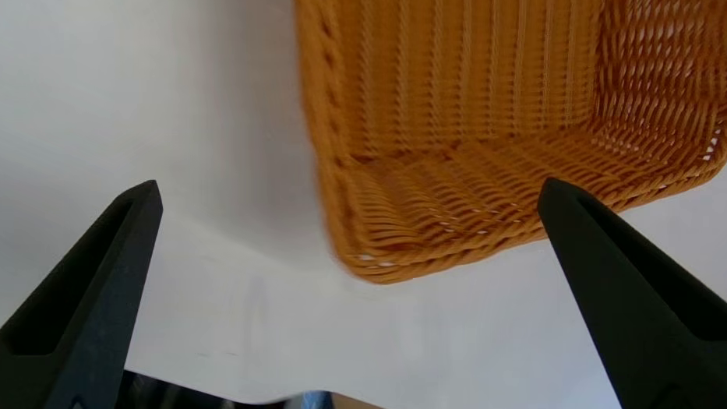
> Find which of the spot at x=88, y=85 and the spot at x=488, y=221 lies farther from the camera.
spot at x=488, y=221
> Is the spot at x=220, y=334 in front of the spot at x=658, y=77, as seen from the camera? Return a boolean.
true
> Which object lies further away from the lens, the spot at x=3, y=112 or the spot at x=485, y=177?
spot at x=485, y=177
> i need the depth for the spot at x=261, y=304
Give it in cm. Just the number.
28.8
